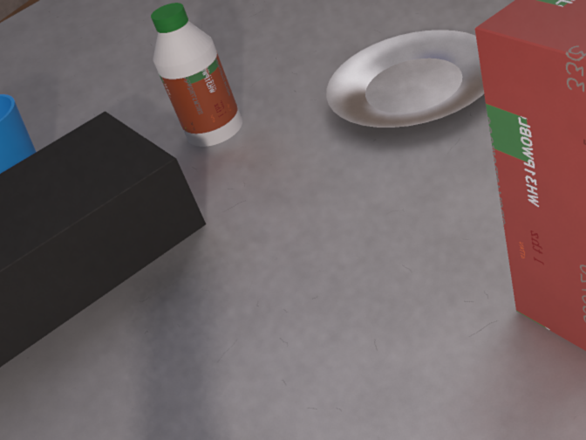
depth of point (509, 173) 0.442m
Give the depth of the bottle located at (194, 78) relative to the camera. 0.731m
depth from camera for the plate located at (408, 79) 0.762m
Compute the depth of point (443, 201) in camera coordinates. 0.624m
Which of point (160, 134) or point (10, 246) is the shorter distance from the camera? point (10, 246)
